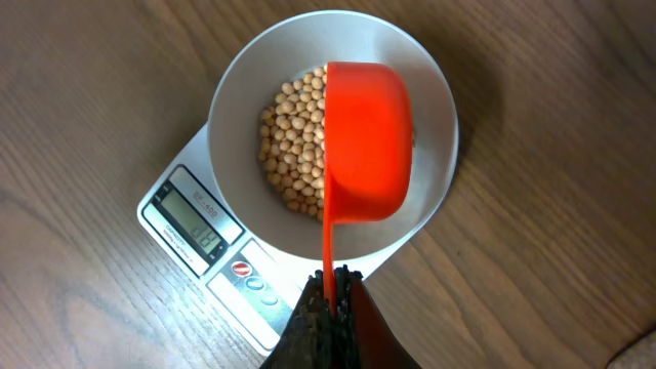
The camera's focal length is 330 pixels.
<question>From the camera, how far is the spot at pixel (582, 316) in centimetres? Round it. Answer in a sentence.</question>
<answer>From where the picture was taken, the spot at pixel (582, 316) is about 22 cm away.</answer>
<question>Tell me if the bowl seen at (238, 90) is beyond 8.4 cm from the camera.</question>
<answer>yes</answer>
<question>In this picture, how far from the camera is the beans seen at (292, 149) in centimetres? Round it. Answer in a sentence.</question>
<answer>Looking through the camera, the beans seen at (292, 149) are about 19 cm away.</answer>
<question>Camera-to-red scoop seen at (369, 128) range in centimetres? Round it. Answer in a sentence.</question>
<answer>The camera depth at the red scoop seen at (369, 128) is 10 cm.</answer>
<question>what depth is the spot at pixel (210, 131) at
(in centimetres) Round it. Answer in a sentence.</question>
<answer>The distance from the camera to the spot at pixel (210, 131) is 16 cm.</answer>
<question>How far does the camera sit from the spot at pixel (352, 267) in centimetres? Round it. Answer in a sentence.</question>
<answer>The camera sees the spot at pixel (352, 267) at a depth of 22 cm.</answer>
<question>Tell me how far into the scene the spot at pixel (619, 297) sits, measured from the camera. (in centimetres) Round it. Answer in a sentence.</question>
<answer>The image puts the spot at pixel (619, 297) at a depth of 22 cm.</answer>
